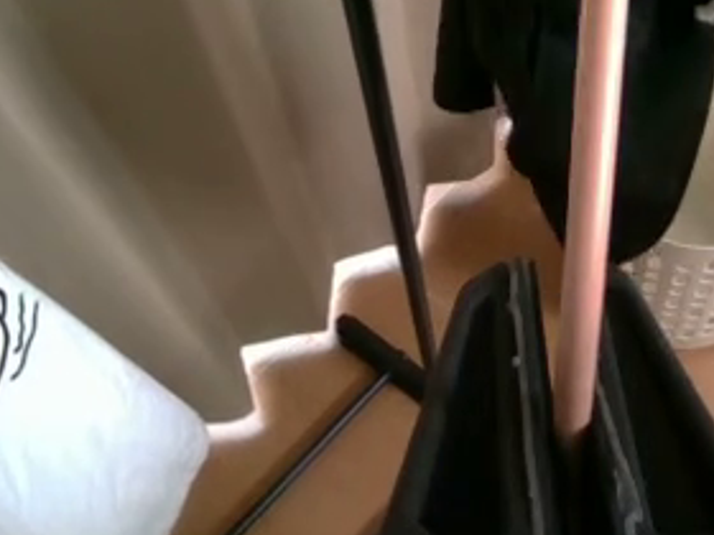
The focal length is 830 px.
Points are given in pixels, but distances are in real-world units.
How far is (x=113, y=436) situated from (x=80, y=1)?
1.233 feet

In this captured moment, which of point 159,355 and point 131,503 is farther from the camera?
point 159,355

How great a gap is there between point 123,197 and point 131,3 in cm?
20.4

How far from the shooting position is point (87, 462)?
0.72 m

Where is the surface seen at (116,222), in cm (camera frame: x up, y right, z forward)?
(4.2, -22.9, 86.1)

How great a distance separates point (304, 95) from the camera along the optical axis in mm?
1071

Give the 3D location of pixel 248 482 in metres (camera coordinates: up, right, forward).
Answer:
(-0.312, -0.153, 1.227)

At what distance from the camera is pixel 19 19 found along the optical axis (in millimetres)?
742

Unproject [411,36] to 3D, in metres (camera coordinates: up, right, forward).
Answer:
(0.297, 0.075, 1.098)

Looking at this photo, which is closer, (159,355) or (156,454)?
(156,454)

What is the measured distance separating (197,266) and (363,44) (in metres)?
0.53

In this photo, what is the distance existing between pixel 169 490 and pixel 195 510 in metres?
0.38

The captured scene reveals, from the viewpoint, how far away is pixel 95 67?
833mm

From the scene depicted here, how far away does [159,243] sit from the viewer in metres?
1.00

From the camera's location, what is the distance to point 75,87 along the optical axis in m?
0.84

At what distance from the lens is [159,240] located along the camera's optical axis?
1.00 meters

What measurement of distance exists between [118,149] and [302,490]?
1.816 ft

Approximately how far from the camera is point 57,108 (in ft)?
2.58

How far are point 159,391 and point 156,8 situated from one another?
0.35 m

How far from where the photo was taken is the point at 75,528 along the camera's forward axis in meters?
0.70
